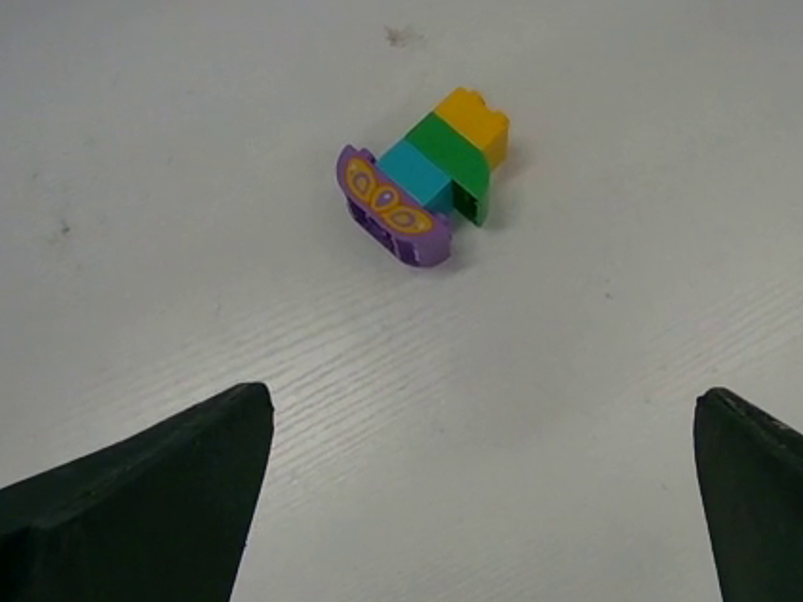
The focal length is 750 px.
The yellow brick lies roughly 9 inches from the fingertips.
